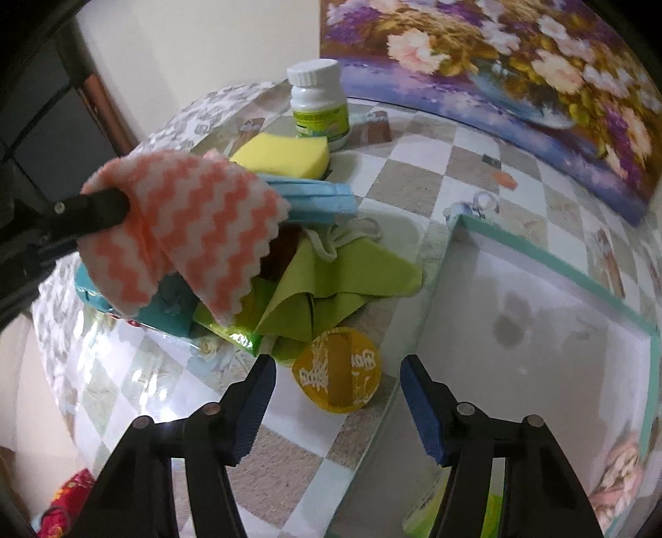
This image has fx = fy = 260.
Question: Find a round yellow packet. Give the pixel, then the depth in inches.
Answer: column 339, row 381, 6 inches

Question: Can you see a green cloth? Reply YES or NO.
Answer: YES

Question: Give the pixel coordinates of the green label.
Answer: column 324, row 123

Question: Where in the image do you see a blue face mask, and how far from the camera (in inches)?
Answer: column 318, row 199, 6 inches

